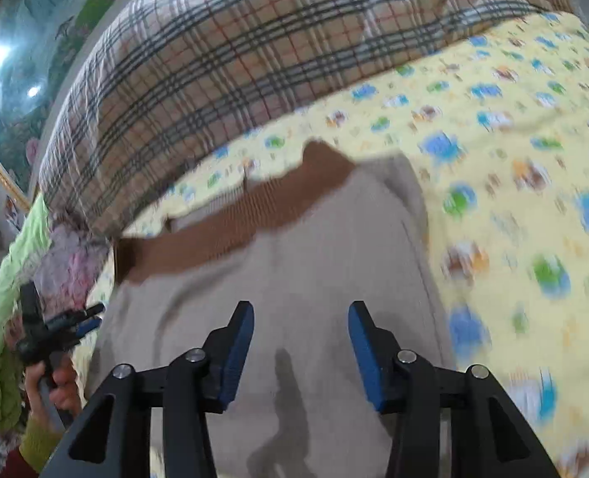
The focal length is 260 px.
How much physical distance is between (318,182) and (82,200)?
613 millimetres

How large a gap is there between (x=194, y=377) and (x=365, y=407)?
0.09 metres

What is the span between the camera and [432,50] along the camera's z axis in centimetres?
25.1

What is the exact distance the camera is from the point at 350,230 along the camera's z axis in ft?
0.57

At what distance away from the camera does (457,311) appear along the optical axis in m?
0.12

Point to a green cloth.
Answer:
(7, 300)

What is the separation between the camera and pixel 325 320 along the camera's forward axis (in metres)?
0.15

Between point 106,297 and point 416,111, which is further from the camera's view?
point 106,297

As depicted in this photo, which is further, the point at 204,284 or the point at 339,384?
the point at 204,284

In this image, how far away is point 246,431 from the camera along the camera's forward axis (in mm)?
132

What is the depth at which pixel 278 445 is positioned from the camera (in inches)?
4.56

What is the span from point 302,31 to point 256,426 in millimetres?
423

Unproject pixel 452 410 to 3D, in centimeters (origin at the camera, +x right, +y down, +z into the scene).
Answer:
(5.3, 5.8, 6.0)

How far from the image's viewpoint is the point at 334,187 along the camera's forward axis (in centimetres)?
21.3

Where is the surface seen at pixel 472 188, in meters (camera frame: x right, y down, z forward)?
(0.128, -0.037, 0.150)

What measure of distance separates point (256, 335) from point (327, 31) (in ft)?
1.20

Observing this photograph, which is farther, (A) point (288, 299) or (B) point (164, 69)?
(B) point (164, 69)

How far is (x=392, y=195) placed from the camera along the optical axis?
17.0 centimetres
